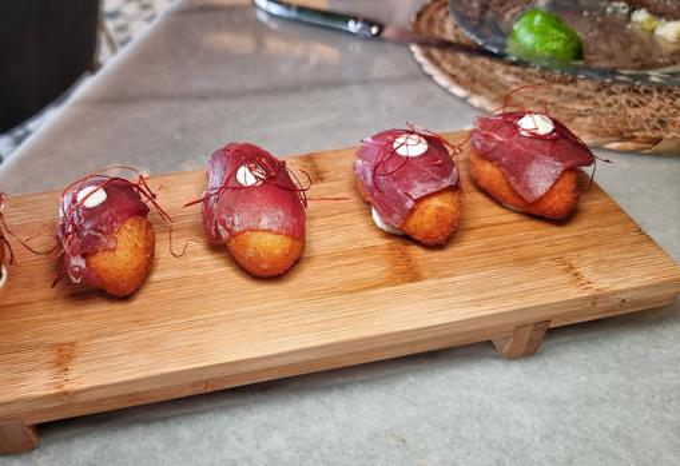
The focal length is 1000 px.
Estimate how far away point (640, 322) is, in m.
0.514
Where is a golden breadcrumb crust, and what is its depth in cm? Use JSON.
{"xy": [512, 199], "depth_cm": 51.3}
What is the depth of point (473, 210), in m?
0.520
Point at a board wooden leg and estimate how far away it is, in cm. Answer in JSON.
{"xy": [523, 341], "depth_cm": 48.5}
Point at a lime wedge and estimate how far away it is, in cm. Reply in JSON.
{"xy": [545, 36], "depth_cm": 65.1}
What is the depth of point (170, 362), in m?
0.437
